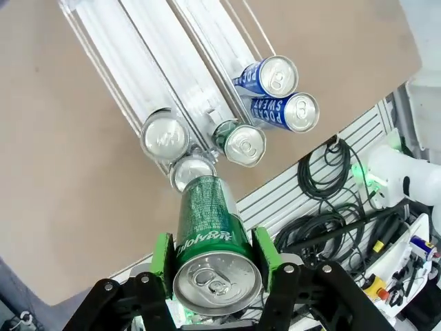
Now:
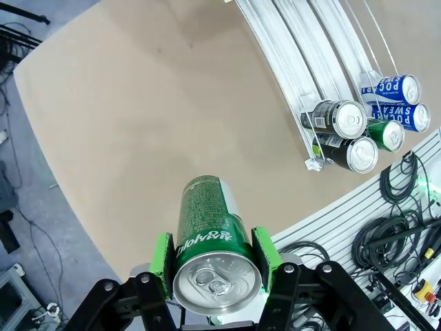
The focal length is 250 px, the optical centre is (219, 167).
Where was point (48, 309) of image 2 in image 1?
[22, 318]
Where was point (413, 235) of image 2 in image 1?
[354, 230]
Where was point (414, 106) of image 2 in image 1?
[286, 99]
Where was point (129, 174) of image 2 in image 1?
[11, 202]
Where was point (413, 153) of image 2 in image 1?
[340, 140]
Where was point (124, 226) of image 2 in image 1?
[20, 248]
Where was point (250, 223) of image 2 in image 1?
[122, 242]
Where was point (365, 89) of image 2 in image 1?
[235, 80]
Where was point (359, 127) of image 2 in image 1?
[177, 145]
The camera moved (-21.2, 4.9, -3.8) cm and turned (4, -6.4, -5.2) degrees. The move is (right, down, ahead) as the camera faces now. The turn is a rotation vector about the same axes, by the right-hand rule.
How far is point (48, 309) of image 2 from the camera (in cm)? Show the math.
Same point in image 1: (22, 318)
Lens distortion: too large to triangulate
Estimated depth ≈ 140.2 cm
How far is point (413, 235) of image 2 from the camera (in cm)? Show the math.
Same point in image 1: (354, 230)
Lens distortion: too large to triangulate
Estimated depth ≈ 70.7 cm
